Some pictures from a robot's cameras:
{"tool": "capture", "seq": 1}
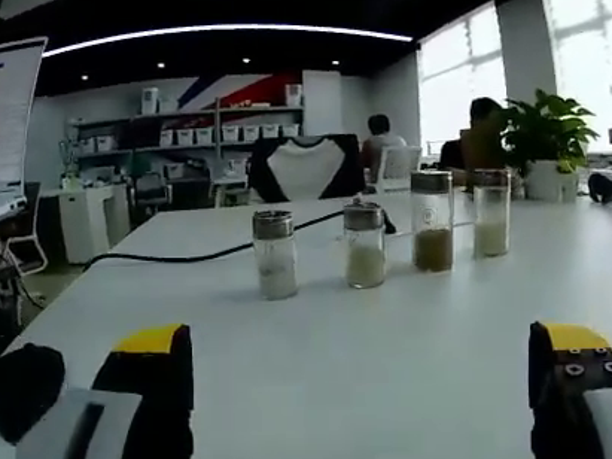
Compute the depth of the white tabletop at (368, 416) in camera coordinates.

0.156 metres

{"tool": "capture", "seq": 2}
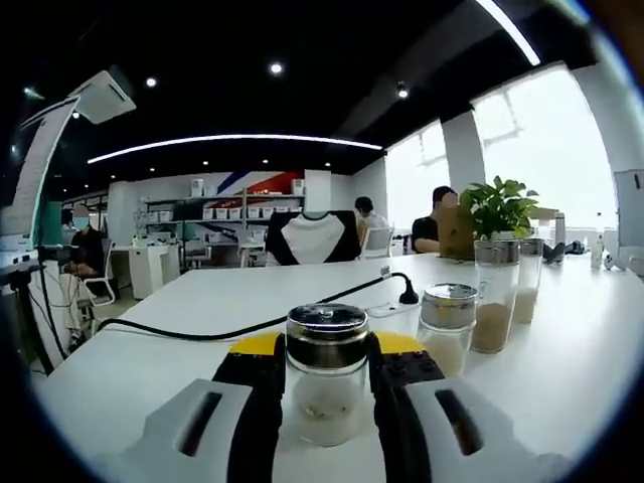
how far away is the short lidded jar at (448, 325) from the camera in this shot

0.117 metres

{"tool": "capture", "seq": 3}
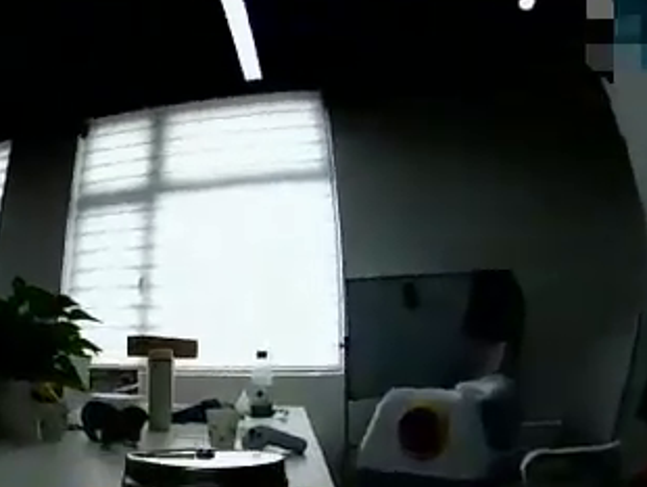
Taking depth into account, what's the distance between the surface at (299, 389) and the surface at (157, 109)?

2.081 metres

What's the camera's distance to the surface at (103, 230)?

2.552 metres

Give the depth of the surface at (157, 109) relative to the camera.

2.818 metres

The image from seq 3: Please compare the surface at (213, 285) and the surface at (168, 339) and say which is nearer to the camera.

The surface at (168, 339)

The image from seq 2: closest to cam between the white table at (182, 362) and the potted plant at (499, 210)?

The white table

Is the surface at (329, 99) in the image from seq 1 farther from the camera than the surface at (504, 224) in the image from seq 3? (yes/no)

Yes

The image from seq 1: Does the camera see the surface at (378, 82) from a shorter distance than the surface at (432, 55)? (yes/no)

No

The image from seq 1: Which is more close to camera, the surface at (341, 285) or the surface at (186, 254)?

The surface at (341, 285)

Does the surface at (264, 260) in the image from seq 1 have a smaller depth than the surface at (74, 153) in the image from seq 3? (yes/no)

Yes

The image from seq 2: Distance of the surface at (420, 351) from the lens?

0.078 metres

